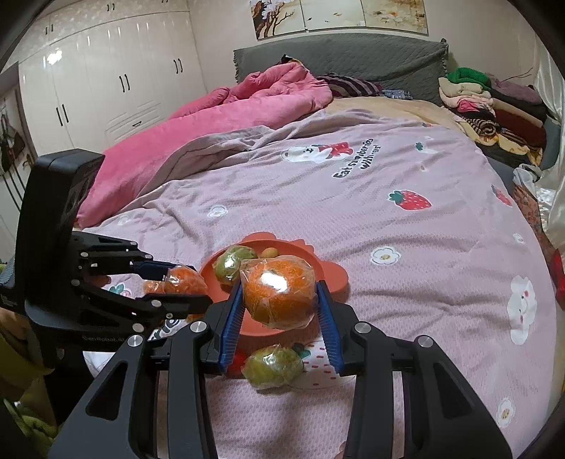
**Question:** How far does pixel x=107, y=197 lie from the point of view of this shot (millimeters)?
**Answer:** 410

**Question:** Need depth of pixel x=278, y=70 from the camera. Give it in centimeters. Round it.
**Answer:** 124

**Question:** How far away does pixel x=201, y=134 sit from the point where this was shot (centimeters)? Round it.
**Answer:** 53

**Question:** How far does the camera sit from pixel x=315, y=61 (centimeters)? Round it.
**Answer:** 150

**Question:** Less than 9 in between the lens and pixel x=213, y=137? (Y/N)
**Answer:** N

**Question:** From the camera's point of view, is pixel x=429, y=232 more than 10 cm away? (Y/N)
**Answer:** Y

